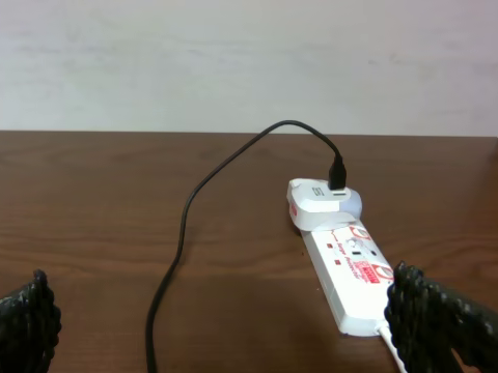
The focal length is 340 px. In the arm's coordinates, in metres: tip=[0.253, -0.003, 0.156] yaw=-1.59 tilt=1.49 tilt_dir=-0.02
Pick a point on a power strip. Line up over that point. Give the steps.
Power strip: at (354, 274)
Going straight down, the gripper lands: below the picture
Error right in the picture ~ 0.123 m
Error up in the picture ~ 0.156 m
Picture right, in the arm's axes = (cos(yaw), sin(yaw)) = (cos(-1.59), sin(-1.59)) = (-0.019, -1.000)
Picture up, in the arm's axes = (-sin(yaw), cos(yaw)) = (1.000, -0.019)
Move = error right * picture right + error up * picture up = 0.123 * (-0.019, -1.000) + 0.156 * (1.000, -0.019) = (0.154, -0.126) m
Goal = tip + move = (0.253, -0.003) + (0.154, -0.126) = (0.407, -0.129) m
Length of the move = sqrt(0.154**2 + (-0.126)**2) = 0.199 m
Lined up to begin with (within 0.02 m)? 0.199 >= 0.02, so no
